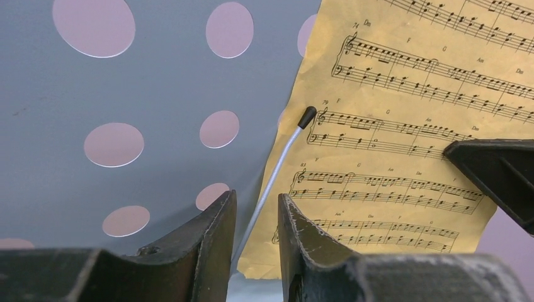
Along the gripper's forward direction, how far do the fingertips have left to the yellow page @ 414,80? Around 0.060 m to go.
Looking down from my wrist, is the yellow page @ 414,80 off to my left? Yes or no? No.
